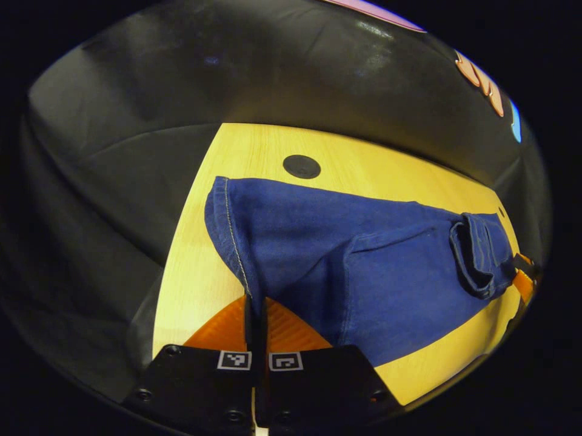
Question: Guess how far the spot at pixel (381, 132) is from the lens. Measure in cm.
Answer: 32.4 cm

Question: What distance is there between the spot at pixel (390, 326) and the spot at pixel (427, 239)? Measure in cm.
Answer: 14.1 cm

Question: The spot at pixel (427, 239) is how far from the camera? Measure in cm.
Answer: 21.0 cm

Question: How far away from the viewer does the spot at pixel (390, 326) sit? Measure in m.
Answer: 0.132 m

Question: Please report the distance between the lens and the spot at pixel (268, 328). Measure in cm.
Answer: 9.4 cm

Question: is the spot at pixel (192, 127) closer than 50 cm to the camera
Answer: yes

